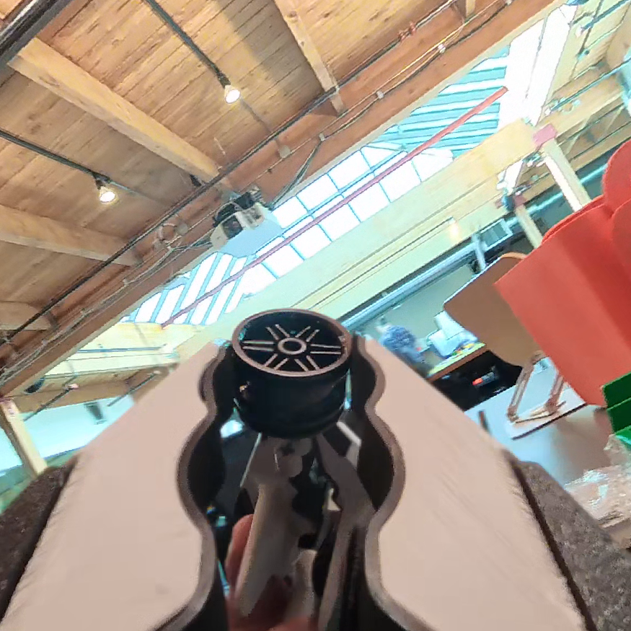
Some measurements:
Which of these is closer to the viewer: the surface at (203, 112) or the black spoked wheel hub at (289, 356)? The black spoked wheel hub at (289, 356).
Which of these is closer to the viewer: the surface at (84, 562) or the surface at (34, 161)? The surface at (84, 562).
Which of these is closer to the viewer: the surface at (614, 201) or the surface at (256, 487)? The surface at (256, 487).
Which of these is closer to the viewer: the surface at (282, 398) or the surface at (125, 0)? The surface at (282, 398).
